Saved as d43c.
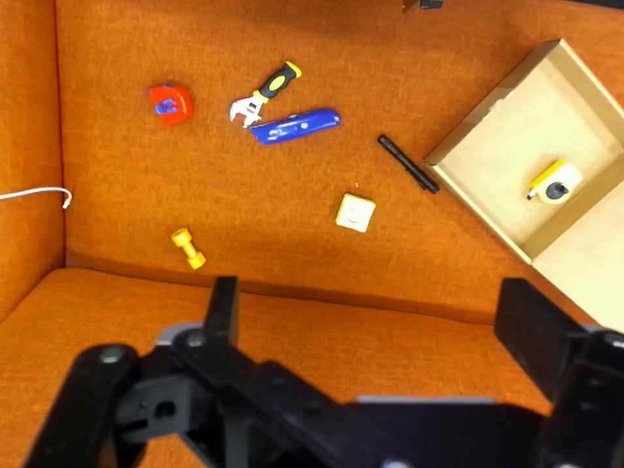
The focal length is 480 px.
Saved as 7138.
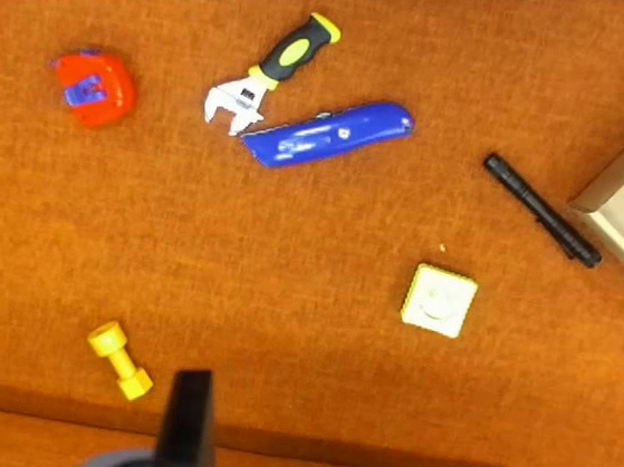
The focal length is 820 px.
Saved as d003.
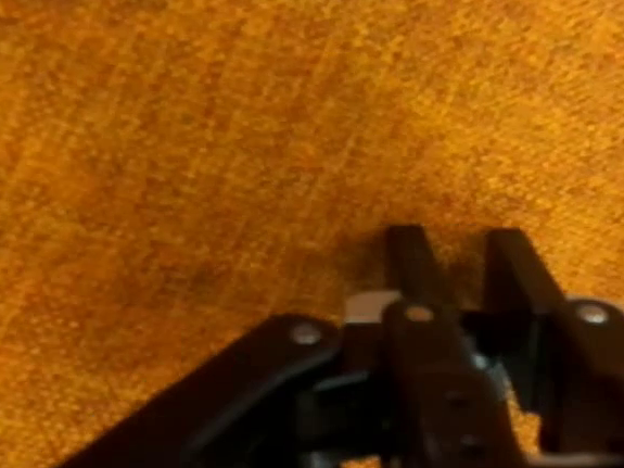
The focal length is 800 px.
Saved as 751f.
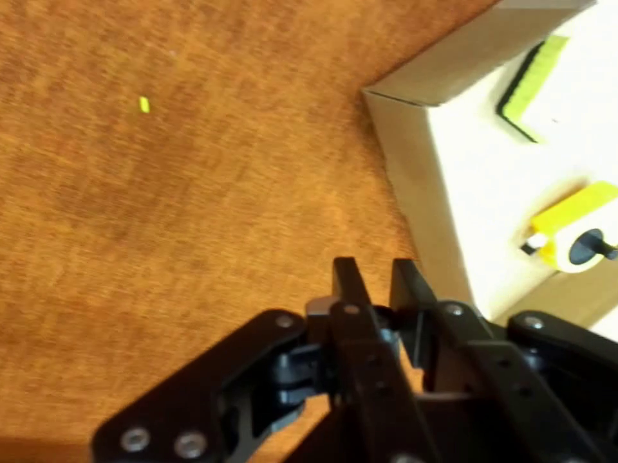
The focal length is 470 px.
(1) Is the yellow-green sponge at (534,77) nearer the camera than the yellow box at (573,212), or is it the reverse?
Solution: the yellow-green sponge
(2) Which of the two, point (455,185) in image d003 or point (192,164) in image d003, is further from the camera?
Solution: point (455,185) in image d003
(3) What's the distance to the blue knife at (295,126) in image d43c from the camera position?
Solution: 75.0 centimeters
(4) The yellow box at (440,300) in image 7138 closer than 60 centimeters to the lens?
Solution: no
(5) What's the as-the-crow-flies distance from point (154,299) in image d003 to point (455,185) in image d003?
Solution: 6.4 centimeters
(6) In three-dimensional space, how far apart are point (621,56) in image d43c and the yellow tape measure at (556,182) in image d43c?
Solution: 22.0 centimeters
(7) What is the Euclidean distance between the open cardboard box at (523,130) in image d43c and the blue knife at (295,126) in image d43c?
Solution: 36.4 centimeters
